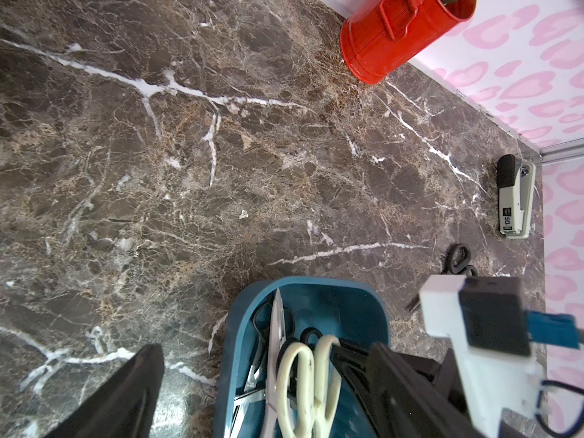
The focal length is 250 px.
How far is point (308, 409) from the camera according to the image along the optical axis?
0.699ft

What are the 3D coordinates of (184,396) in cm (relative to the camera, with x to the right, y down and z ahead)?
(-9.7, 14.9, 21.1)

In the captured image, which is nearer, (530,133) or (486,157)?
(486,157)

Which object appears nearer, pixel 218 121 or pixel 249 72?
pixel 218 121

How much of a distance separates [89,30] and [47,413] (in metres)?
0.289

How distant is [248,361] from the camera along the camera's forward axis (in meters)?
0.241

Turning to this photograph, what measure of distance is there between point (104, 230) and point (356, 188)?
0.288m

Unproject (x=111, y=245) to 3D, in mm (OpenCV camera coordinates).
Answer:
(-151, 21, 190)

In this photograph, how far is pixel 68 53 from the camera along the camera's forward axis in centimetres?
18.3

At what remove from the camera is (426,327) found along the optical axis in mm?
162

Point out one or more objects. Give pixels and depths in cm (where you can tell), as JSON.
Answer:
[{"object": "red pen cup", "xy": [396, 38], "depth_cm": 29.1}, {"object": "storage box", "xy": [300, 282]}, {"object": "cream-white scissors", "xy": [300, 378], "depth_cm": 21.9}, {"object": "grey stapler", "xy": [514, 197], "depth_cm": 51.7}]

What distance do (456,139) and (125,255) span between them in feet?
1.783

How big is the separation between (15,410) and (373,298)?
0.296 metres

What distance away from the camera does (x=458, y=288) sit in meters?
0.152

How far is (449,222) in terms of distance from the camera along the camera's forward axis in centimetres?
44.5

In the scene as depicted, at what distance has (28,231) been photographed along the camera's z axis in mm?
162

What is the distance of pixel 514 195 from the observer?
51.8cm

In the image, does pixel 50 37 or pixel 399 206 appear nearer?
pixel 50 37
